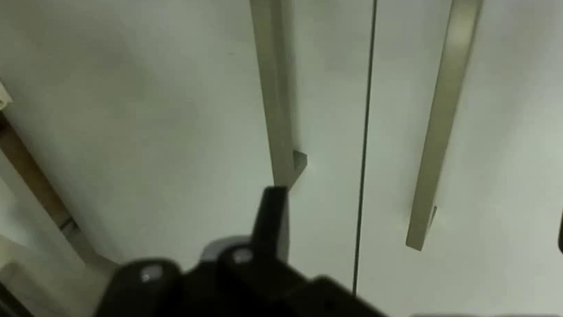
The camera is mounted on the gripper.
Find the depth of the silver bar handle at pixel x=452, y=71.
Roughly 9.3 inches.
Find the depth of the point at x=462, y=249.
Roughly 15.3 inches.
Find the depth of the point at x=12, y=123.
Roughly 26.2 inches.
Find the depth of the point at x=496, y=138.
Roughly 11.4 inches.
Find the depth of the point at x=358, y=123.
Roughly 13.6 inches.
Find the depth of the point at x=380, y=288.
Roughly 20.1 inches.
